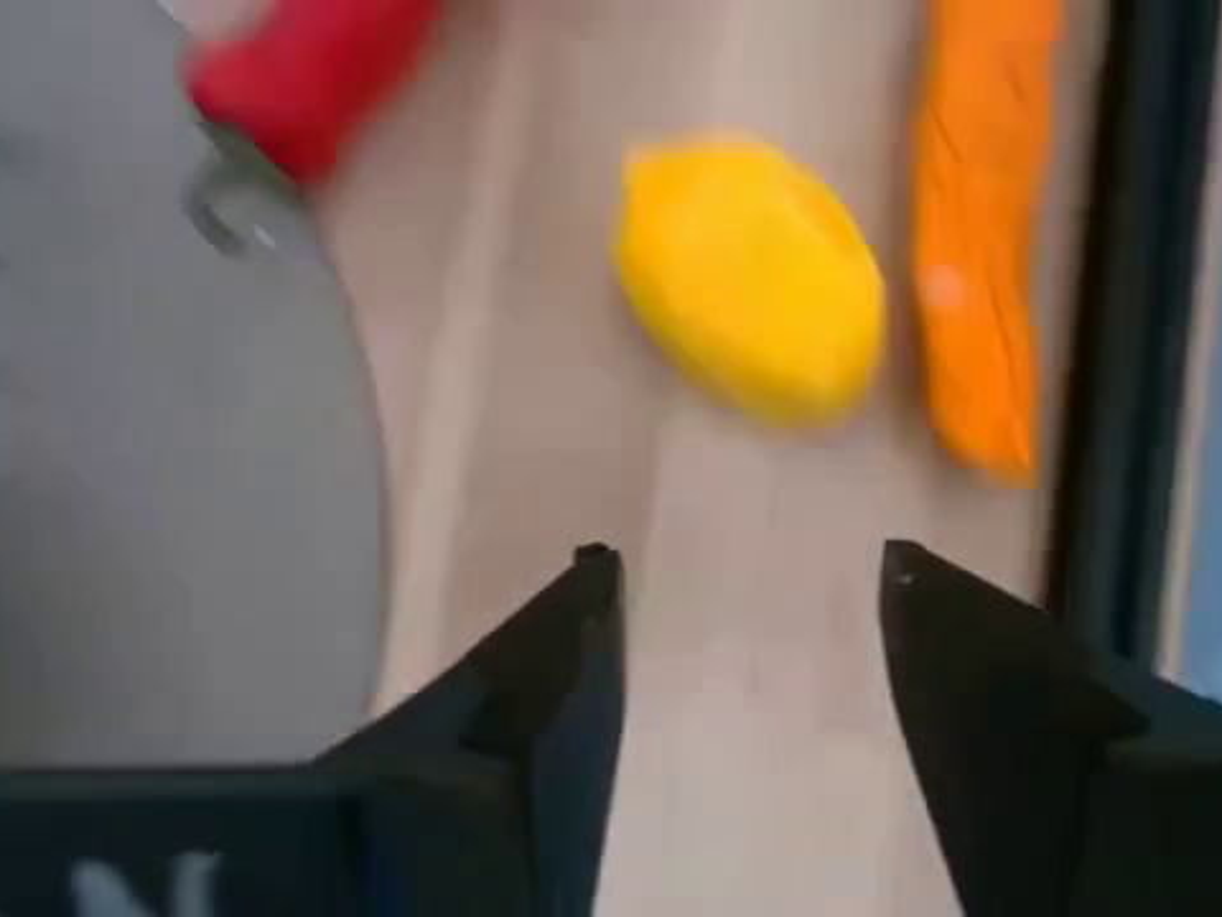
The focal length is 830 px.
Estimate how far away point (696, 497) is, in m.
0.202
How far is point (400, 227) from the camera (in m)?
0.204
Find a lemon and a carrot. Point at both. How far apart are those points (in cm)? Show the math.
Lemon: at (752, 276), depth ≈ 16.5 cm
Carrot: at (986, 233), depth ≈ 18.1 cm
Offset in the image plane ≈ 5.5 cm
Depth offset = 18.1 − 16.5 = 1.6 cm
Distance = √(offset in the image plane² + depth offset²) = √(5.5² + 1.6²) = 5.7 cm
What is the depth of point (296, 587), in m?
0.197
